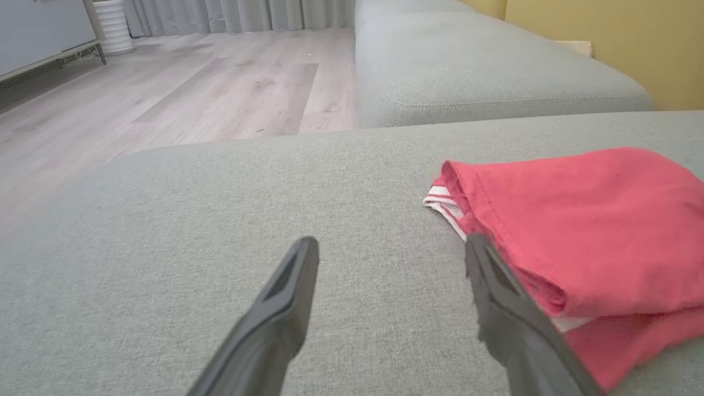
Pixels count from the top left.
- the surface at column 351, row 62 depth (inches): 95
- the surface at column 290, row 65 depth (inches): 95
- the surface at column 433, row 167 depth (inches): 14
